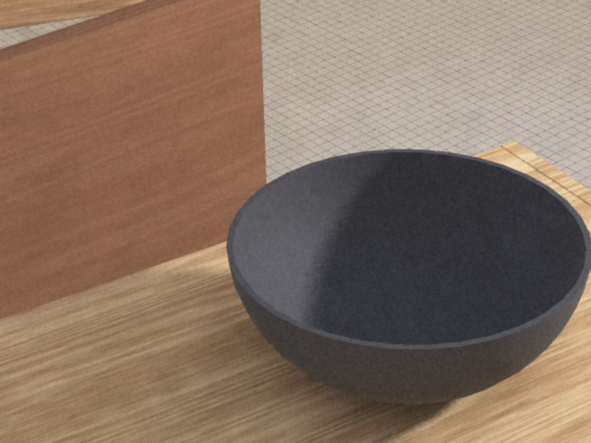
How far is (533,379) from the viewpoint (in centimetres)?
69.6

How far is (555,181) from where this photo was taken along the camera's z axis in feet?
2.756

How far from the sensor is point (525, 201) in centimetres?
72.9

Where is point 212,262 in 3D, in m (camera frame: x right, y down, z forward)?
(-0.042, 0.021, 0.780)

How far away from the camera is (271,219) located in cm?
72.8

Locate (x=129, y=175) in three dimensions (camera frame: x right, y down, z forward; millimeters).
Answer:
(-138, -38, 1294)

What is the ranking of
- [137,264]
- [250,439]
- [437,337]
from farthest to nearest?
[137,264]
[437,337]
[250,439]

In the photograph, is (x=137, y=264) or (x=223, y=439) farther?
(x=137, y=264)

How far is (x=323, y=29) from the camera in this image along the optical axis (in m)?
2.919

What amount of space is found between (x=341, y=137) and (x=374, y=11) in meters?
0.496

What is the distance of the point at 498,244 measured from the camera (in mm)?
740

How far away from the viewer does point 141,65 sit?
1.254 metres

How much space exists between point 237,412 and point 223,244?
0.135 meters

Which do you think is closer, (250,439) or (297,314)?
(250,439)

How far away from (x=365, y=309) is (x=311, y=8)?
7.564ft

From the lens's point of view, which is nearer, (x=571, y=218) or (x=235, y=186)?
(x=571, y=218)

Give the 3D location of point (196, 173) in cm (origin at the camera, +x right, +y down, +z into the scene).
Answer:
(-8.6, -4.2, 134.2)

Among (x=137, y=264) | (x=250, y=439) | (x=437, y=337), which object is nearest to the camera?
(x=250, y=439)

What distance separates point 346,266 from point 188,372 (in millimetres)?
97

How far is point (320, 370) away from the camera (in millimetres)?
644

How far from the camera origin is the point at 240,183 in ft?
4.535

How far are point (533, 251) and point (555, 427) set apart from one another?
0.308 ft

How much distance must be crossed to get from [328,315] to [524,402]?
10.4 cm
